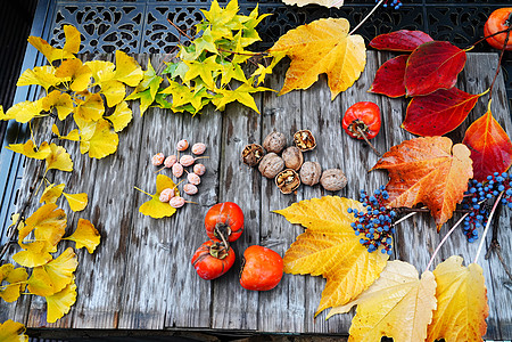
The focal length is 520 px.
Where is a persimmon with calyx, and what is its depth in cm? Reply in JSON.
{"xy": [213, 260], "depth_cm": 66.5}
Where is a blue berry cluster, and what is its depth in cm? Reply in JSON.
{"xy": [374, 221], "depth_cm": 66.9}
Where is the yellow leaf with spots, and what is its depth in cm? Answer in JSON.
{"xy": [331, 250], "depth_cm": 69.1}
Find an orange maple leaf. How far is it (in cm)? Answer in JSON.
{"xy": [428, 174], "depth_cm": 67.9}
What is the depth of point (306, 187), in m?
0.739
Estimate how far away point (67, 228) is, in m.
0.734
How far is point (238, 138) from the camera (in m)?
0.769
